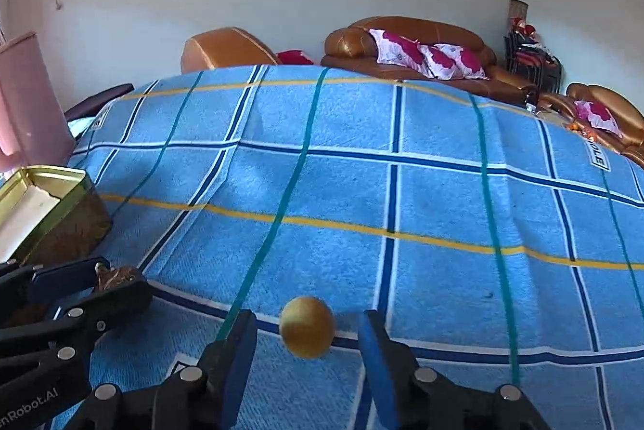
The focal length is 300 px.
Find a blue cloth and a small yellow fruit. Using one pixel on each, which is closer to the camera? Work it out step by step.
Blue cloth: pixel (439, 208), depth ≈ 20.0 cm
Small yellow fruit: pixel (305, 317), depth ≈ 12.7 cm
Comparison: 12.7 < 20.0
Answer: small yellow fruit
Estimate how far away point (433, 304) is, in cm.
15.0
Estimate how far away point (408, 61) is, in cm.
179.9
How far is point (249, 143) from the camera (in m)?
0.26
